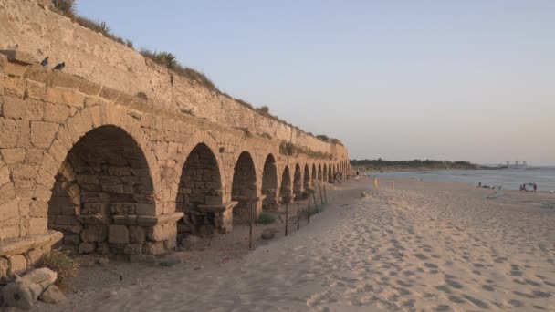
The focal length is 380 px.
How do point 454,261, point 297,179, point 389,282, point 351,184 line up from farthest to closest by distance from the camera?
point 351,184 → point 297,179 → point 454,261 → point 389,282

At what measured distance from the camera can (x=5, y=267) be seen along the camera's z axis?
3.91 meters

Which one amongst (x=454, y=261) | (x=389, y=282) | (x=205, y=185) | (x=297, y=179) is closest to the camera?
(x=389, y=282)

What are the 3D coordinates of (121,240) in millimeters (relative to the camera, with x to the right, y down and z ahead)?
(-2690, 1459, 6641)

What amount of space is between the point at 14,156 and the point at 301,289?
3471 millimetres

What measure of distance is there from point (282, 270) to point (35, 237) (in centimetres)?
321

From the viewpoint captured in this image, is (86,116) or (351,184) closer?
(86,116)

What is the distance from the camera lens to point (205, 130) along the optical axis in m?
8.34

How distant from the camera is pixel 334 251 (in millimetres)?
6590

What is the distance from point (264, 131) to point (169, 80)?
638 cm

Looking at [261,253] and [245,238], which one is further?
[245,238]

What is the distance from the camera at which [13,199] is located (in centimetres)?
399

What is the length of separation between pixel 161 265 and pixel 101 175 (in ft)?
6.07

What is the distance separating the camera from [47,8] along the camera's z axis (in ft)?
16.0

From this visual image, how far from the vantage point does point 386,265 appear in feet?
18.1

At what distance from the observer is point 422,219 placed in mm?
10594

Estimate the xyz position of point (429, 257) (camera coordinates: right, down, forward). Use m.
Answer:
(2.39, 1.60, 6.03)

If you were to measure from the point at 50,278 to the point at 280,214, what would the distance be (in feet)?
31.8

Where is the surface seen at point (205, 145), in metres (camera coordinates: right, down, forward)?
(-1.57, -0.23, 8.41)

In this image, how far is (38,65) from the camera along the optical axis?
414cm

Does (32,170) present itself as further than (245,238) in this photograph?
No

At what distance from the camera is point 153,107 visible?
634 cm

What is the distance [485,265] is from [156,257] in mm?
5300
